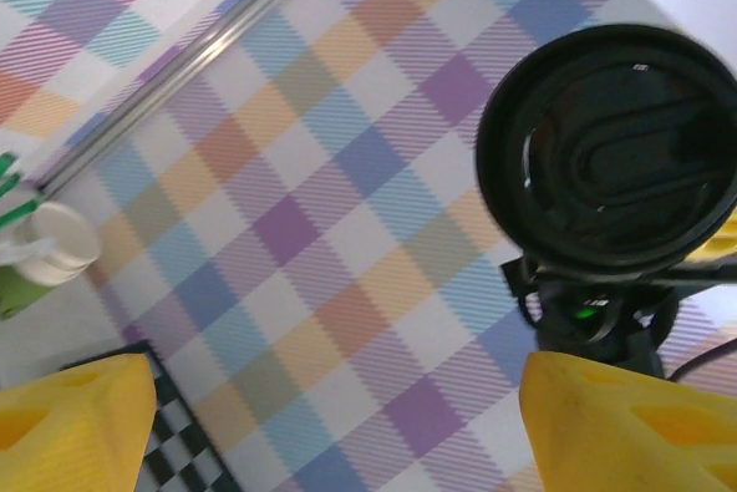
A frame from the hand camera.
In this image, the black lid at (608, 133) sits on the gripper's right.
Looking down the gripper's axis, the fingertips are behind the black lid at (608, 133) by 8.6 cm.
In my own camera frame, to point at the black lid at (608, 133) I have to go up.
